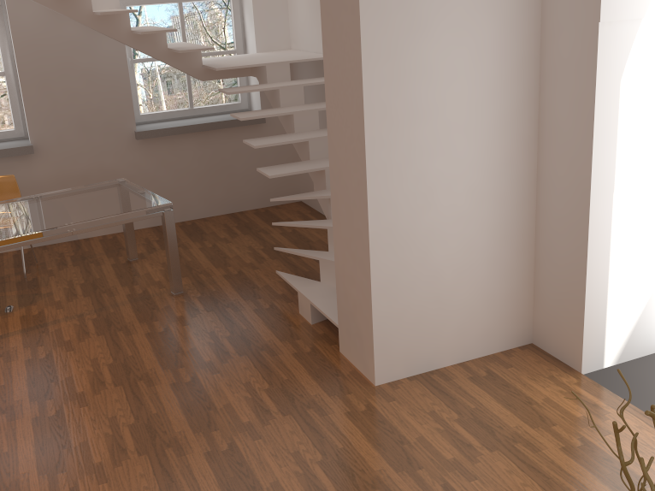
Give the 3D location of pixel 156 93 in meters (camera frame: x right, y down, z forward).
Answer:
(-2.14, -1.91, 9.43)

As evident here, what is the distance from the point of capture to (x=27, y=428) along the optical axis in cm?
424

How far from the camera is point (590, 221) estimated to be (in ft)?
13.7

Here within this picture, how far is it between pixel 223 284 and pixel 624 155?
3250 mm

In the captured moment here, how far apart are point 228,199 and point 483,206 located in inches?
160

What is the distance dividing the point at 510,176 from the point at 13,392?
3.27 metres

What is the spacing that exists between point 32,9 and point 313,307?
3884 mm

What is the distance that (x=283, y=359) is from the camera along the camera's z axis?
4848 millimetres

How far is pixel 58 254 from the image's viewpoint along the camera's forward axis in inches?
278

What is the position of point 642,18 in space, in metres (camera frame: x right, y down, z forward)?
(1.63, -1.18, 3.94)

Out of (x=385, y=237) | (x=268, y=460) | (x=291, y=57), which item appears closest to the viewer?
(x=268, y=460)

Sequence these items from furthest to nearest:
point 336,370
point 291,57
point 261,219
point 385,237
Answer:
point 261,219 → point 291,57 → point 336,370 → point 385,237

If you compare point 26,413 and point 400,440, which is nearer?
point 400,440

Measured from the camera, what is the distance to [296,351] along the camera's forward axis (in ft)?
16.2

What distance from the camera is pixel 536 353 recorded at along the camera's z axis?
4.75 m

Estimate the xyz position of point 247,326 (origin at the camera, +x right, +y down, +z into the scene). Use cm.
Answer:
(-56, 57, 535)

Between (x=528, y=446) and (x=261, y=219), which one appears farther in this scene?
(x=261, y=219)

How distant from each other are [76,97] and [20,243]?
234 centimetres

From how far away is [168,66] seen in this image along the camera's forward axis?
9.38m

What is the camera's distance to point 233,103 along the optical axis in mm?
8039

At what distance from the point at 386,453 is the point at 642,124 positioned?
2235mm

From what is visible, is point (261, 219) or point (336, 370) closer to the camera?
point (336, 370)

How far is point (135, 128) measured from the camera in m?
7.38
